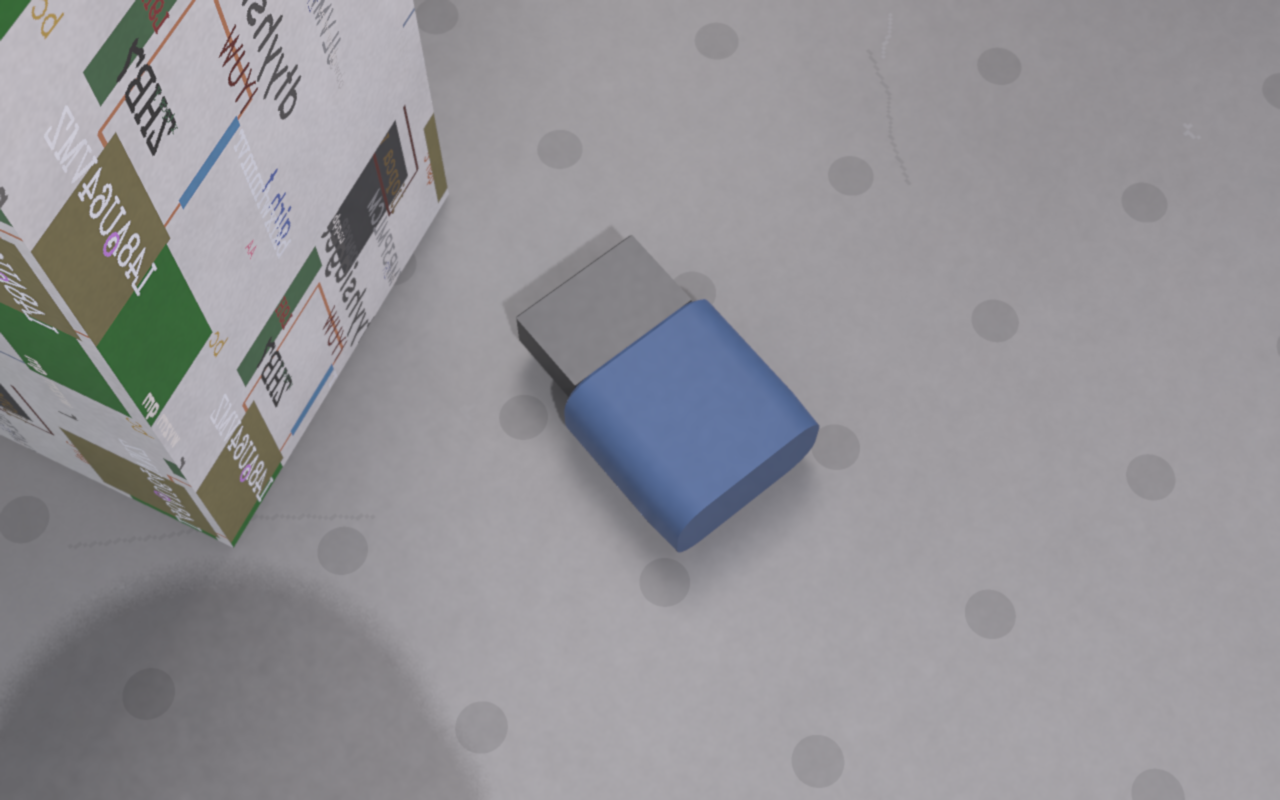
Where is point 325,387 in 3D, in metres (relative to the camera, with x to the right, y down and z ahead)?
(-0.046, -0.002, 0.245)

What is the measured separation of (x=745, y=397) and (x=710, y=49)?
0.070m

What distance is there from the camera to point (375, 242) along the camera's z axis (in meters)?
0.239

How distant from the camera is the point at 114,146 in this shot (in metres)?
0.161

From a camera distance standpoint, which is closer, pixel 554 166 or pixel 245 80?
pixel 245 80

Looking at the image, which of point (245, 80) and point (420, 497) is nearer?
point (245, 80)

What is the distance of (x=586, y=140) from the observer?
265mm

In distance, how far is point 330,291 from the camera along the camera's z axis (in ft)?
0.757

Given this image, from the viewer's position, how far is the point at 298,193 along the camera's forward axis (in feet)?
0.678

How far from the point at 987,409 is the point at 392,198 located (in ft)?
0.304

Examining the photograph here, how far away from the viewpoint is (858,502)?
0.795 feet

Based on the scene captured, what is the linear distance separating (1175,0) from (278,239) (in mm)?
158

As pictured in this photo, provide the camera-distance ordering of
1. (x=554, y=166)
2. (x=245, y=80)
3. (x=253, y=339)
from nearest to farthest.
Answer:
(x=245, y=80) → (x=253, y=339) → (x=554, y=166)

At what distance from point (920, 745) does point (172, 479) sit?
4.18 inches

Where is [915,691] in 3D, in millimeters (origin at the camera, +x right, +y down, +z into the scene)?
(38, 40, 231)

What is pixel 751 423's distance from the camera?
0.756 ft

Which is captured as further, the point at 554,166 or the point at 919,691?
the point at 554,166

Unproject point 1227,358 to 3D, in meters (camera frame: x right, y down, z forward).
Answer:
(0.089, -0.006, 0.252)

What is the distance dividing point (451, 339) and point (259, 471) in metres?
0.036

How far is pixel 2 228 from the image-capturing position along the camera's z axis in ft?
0.501

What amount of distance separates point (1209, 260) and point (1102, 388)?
2.9 cm

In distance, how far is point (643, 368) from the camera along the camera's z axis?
0.234 m

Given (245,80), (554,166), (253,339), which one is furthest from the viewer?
(554,166)
